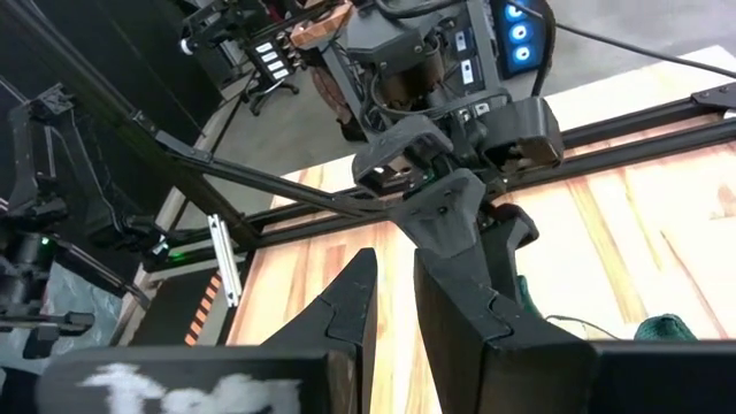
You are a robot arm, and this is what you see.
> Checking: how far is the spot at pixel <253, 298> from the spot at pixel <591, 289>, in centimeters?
About 47.2 cm
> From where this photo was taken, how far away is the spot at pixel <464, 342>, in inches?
About 2.8 in
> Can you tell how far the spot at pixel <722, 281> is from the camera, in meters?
About 0.345 m
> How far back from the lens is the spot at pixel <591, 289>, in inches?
About 15.4 in
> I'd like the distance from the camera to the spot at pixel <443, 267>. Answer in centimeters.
About 9.2 cm
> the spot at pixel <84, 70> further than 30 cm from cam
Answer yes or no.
Yes
